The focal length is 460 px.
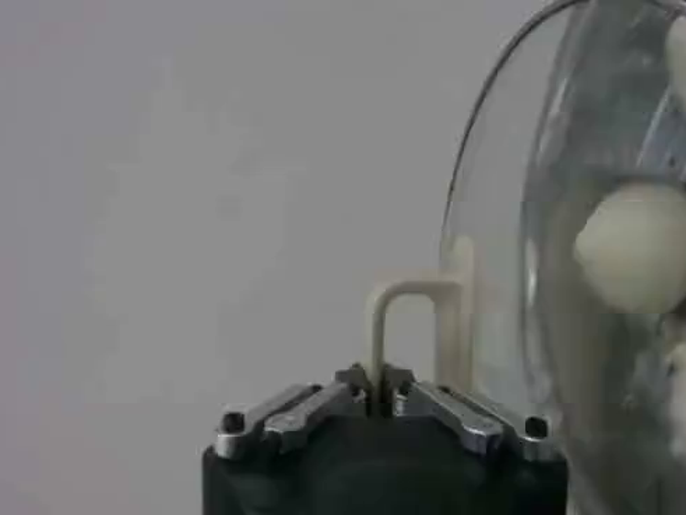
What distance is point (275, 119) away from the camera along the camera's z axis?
1.699ft

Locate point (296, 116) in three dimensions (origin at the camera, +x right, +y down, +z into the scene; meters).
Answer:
(-0.052, -0.158, 0.518)

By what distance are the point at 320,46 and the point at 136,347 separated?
402mm

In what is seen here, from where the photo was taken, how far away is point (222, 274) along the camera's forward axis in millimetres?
530

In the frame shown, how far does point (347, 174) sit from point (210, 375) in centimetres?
28.0

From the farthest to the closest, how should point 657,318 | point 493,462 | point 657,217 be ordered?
point 657,318, point 657,217, point 493,462

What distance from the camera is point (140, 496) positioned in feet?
1.770

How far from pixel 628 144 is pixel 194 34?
0.449 m

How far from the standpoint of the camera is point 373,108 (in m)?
0.517

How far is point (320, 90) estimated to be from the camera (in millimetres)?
516

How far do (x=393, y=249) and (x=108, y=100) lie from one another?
1.185 feet

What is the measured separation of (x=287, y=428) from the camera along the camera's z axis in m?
0.126

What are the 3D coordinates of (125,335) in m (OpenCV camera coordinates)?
(-0.252, 0.090, 0.533)

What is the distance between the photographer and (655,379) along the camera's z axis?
26.3cm

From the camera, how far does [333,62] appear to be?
1.688 ft

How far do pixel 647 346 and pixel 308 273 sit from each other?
340 mm

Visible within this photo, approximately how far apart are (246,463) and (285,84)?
1.536 feet

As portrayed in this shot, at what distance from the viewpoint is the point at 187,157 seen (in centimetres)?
51.9

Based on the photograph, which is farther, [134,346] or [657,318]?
[134,346]

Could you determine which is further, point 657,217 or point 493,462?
point 657,217

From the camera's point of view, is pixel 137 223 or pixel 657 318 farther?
pixel 137 223

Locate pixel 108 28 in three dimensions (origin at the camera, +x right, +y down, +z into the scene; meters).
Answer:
(-0.262, -0.255, 0.513)

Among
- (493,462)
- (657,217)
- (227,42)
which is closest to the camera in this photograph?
(493,462)
